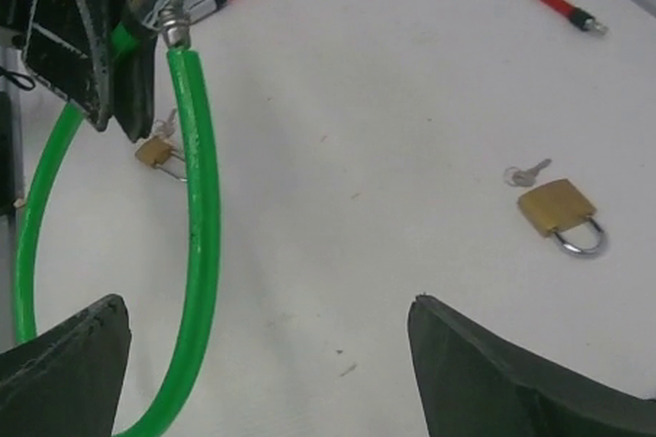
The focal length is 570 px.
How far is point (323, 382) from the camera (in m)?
0.414
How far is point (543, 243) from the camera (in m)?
0.459
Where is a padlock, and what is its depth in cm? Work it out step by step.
Pixel: (555, 207)
Edge pixels: (535, 188), (600, 252)
Span in pixels = sqrt((600 - 535)^2 + (252 - 188)^2) = 91 px
Real span ≈ 7.2 cm
Distance = focal length * real span / span in pixels = 570 * 7.2 / 91 = 45.1 cm
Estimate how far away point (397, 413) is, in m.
0.394
